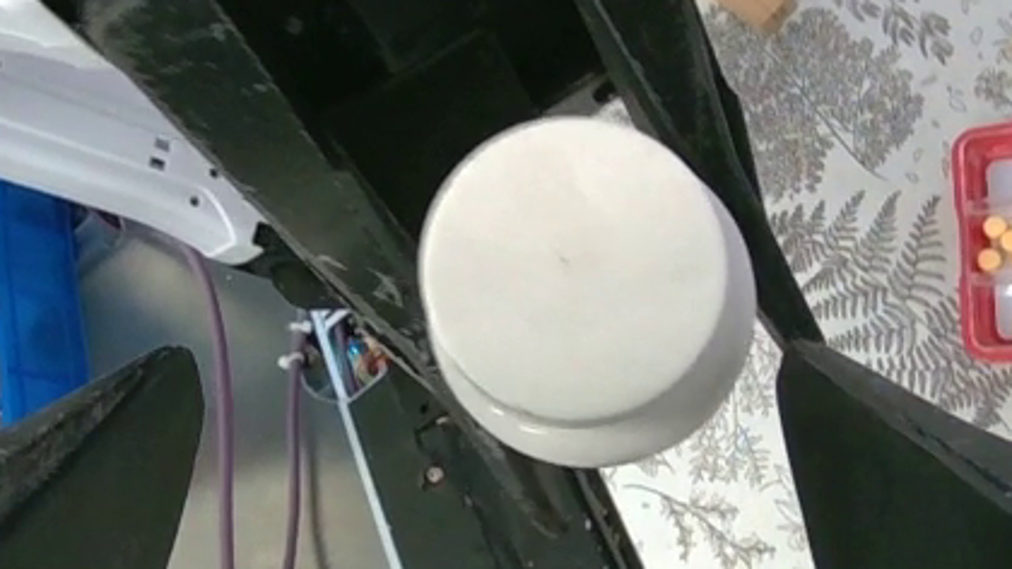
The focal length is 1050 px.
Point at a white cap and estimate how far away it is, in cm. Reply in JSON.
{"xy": [584, 288], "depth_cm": 13.2}
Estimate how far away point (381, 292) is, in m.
0.190
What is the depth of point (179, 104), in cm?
18.2
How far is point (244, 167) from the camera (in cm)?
18.7
